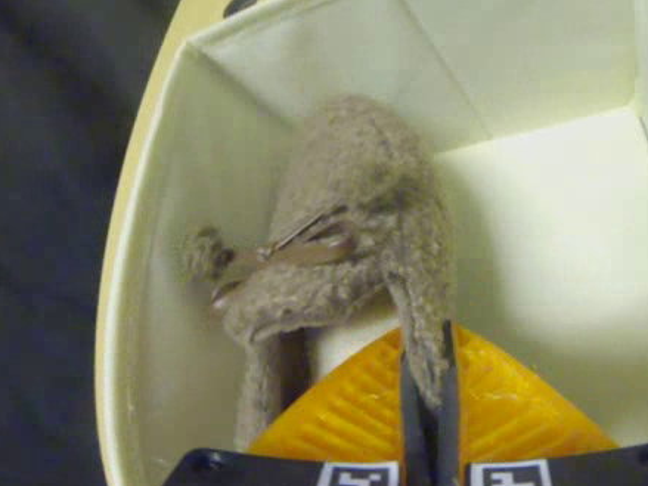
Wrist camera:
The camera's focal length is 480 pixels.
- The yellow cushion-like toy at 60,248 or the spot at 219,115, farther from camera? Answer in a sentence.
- I'd need a view that shows the yellow cushion-like toy, and this one doesn't.
- Does this frame include the box floor? True or false?
- true
